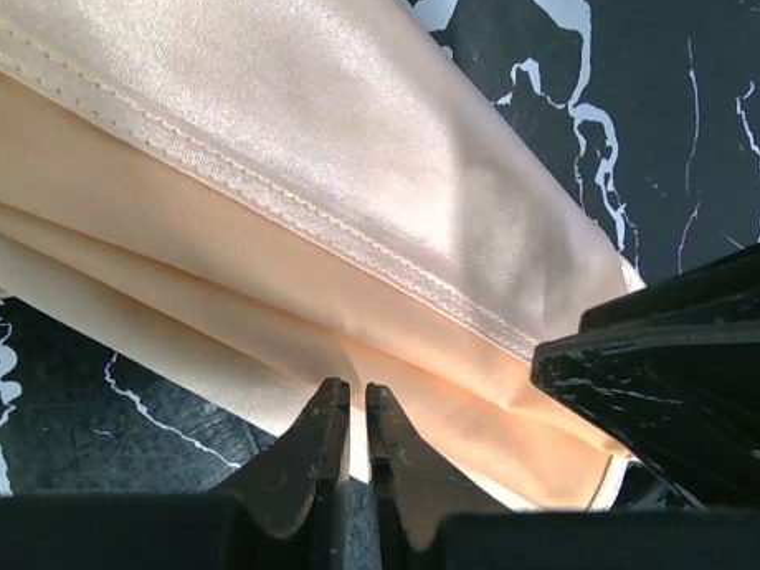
am i left of the fabric located at x=222, y=167
=> No
How much approach distance remains between the fingertips and the fabric located at x=222, y=167?
=> 2 centimeters in the pointing direction.
